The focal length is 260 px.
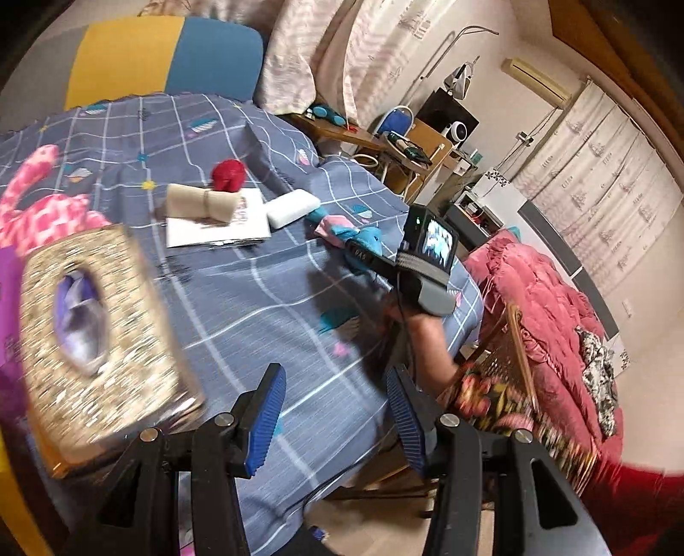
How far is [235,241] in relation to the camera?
1.123 ft

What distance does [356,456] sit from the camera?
0.807 ft

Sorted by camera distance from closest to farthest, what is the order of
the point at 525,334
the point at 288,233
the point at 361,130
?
1. the point at 288,233
2. the point at 525,334
3. the point at 361,130

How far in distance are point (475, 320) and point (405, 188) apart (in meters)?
1.781

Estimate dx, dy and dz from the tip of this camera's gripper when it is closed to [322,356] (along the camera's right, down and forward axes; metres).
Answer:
(-0.015, 0.031, 0.165)

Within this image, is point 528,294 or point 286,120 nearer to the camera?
point 286,120

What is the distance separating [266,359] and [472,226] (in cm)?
266.7

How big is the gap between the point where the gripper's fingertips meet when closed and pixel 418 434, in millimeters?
62

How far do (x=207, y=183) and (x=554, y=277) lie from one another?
2240mm

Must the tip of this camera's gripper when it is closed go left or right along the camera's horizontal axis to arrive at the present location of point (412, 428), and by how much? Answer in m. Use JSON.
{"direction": "right", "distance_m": 0.027}

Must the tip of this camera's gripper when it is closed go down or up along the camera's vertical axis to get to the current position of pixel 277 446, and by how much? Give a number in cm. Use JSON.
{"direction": "down", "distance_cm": 10.0}

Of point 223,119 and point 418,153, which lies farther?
point 418,153

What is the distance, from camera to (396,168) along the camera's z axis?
2.009 meters

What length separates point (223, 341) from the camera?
249 mm

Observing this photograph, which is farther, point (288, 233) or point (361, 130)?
point (361, 130)

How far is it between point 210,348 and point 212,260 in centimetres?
12.7

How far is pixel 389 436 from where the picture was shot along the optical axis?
286 millimetres

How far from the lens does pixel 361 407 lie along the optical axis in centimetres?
27.5

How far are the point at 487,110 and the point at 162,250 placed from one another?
10.245 feet

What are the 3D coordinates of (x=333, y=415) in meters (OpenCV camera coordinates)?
(-0.002, 0.121, 0.255)

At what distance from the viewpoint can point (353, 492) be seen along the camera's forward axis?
0.572m

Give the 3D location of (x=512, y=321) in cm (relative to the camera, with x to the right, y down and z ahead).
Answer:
(32.9, 4.3, 40.8)

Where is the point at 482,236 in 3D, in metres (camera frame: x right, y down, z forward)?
(1.473, -0.625, 2.289)

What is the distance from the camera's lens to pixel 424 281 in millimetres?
268

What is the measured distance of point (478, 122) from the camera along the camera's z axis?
200.4 centimetres

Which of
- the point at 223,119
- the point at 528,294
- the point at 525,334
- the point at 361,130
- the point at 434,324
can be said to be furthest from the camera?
the point at 361,130

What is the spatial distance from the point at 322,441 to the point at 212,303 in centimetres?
18.7
